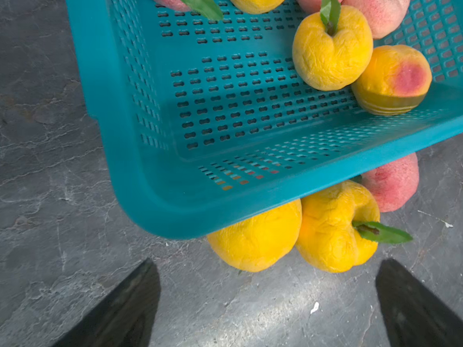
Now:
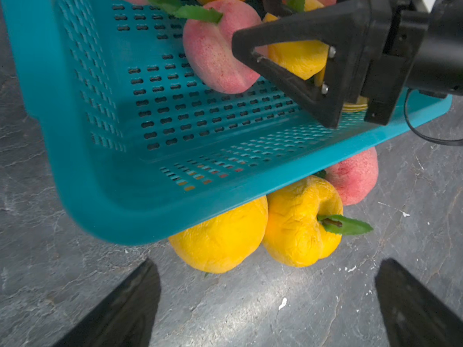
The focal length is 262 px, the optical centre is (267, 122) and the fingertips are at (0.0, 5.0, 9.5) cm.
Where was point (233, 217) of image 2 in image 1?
[268, 217]
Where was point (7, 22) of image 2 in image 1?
[73, 33]
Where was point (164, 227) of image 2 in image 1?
[202, 223]
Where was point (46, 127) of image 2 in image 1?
[103, 127]
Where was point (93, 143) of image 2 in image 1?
[142, 142]
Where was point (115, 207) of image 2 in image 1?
[159, 202]
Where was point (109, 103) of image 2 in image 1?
[154, 105]
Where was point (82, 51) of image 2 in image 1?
[132, 56]
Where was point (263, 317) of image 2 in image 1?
[295, 319]
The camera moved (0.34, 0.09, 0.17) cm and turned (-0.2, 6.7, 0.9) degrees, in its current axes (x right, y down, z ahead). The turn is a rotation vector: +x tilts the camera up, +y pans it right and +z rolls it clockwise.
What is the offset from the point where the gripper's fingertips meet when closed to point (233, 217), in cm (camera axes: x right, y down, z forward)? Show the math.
Same point in image 1: (268, 217)
Lens distortion: small
With the camera's turn undone = (268, 217) rotated by (0.2, -6.7, -0.9) degrees = (239, 217)
Parallax in x = 239 - 233 = 6 px, too small to triangulate
Estimated depth ~ 17.4 cm
Right of the camera ~ -2.2 cm
Down from the camera ~ 5.8 cm
Offset = (right, down, depth) - fingertips = (-2.2, 5.8, 17.4) - (0.0, 5.0, 9.5) = (-2.2, 0.8, 7.9) cm
Would the fingertips close on that exact spot? no
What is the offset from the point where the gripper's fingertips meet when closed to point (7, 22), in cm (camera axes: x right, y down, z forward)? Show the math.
Same point in image 1: (73, 33)
Lens distortion: small
With the camera's turn undone = (73, 33) rotated by (0.2, -6.7, -0.9) degrees = (19, 26)
Parallax in x = 19 - 7 = 12 px
Pixels from centre = 19 - 267 = -248 px
Depth = (focal length * move right - pixels from centre * move ahead) / parallax = (262 * 0.34 - (-248) * 0.17) / 12 = (89.08 - (-42.16)) / 12 = 131.24 / 12 = 10.9 cm
Right of the camera ~ -10.8 cm
Down from the camera ~ -3.9 cm
Offset = (right, down, depth) - fingertips = (-10.8, -3.9, 10.9) - (0.0, 5.0, 9.5) = (-10.8, -8.9, 1.4) cm
Would the fingertips close on that exact spot? no
